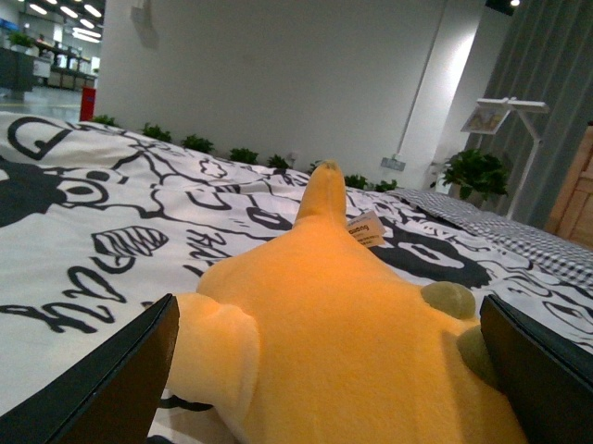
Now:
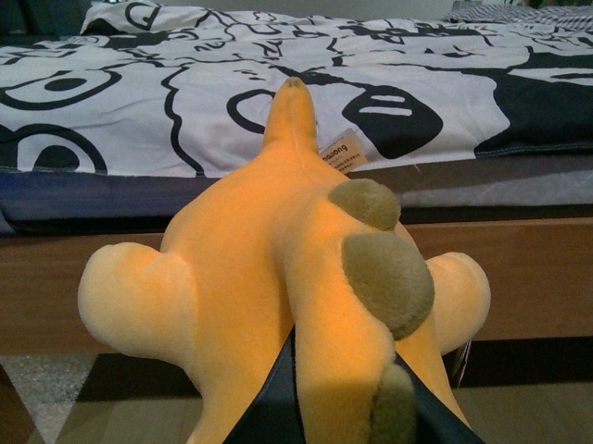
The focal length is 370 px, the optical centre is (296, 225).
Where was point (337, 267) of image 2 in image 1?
moved
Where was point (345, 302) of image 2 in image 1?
moved
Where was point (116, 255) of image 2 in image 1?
moved
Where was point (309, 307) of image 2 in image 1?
moved
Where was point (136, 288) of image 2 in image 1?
moved
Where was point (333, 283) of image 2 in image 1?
moved
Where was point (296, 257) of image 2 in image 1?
moved
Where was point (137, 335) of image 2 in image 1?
moved
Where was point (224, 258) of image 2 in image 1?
moved
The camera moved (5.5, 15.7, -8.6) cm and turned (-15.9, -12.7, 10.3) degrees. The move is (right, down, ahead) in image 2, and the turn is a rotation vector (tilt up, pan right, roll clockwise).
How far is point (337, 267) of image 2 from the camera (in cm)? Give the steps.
In image 1: it moved, so can't triangulate
Estimated depth: about 7.1 cm
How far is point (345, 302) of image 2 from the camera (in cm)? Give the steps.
In image 1: it moved, so can't triangulate
Estimated depth: about 6.9 cm
